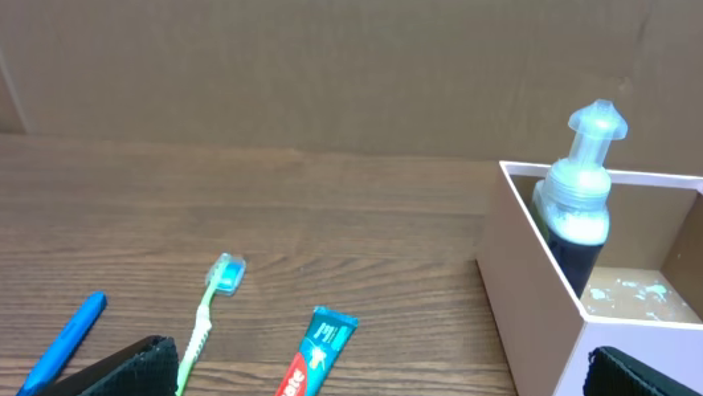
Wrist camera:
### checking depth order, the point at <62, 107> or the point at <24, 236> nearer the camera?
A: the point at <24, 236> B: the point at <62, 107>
A

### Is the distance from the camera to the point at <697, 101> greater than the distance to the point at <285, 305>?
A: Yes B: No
A

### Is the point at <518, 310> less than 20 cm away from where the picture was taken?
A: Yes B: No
B

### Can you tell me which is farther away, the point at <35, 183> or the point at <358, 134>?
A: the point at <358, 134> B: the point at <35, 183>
A

